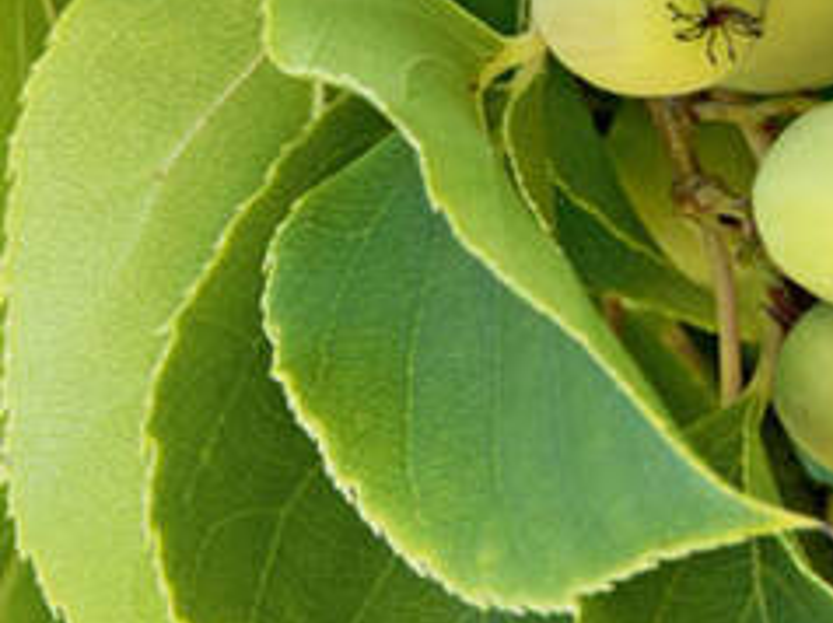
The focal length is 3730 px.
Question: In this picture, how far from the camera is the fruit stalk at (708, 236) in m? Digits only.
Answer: 0.403

